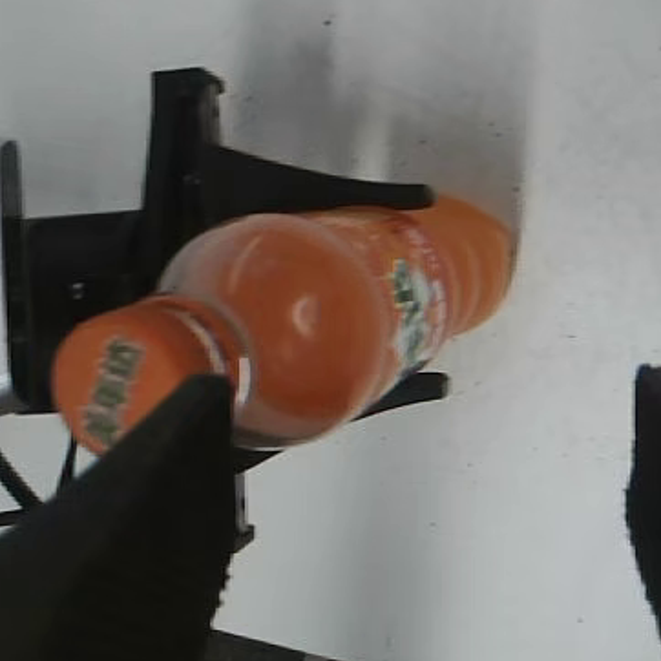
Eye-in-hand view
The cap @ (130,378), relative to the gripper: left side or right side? left
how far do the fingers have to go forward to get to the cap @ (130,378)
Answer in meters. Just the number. 0.042
